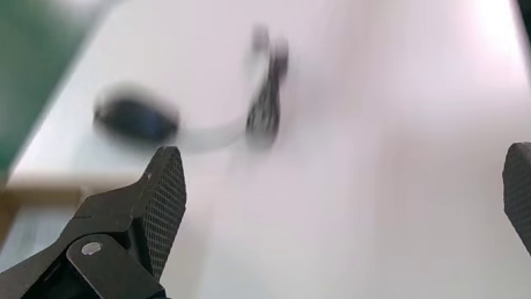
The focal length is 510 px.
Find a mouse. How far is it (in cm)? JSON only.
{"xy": [134, 116], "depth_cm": 55.7}
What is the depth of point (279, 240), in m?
0.457
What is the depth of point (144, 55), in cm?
64.0
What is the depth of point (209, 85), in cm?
59.1
